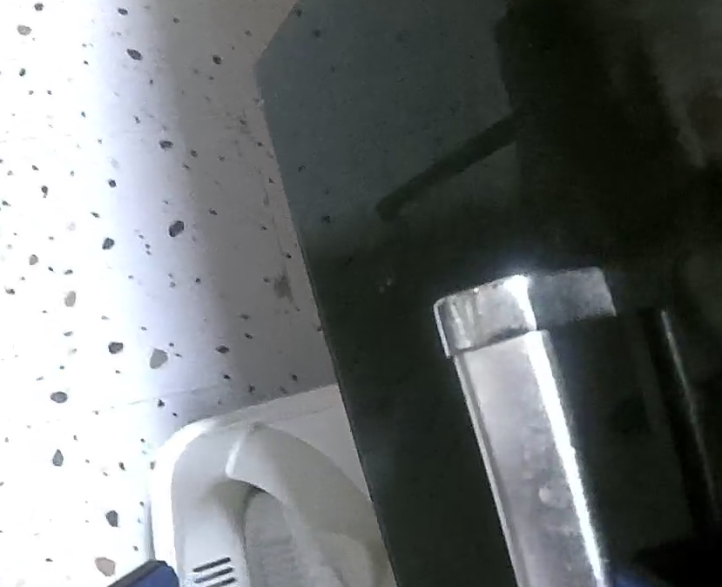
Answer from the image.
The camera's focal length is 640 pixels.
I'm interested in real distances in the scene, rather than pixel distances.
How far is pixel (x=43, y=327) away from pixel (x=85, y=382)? 37 mm
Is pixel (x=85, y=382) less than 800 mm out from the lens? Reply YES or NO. YES
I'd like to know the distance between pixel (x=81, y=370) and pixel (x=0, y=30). 224 mm
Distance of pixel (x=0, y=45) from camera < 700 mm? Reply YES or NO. YES
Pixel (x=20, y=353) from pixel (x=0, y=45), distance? 195 mm
